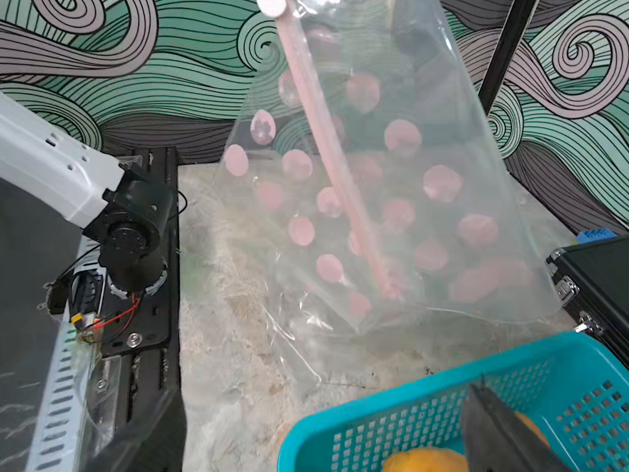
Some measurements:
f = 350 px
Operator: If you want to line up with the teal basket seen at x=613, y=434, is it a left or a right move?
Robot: Right
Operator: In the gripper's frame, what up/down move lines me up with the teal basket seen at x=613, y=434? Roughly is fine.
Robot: Down 0.26 metres
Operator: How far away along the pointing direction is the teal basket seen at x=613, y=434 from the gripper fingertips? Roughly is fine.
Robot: Around 0.16 metres
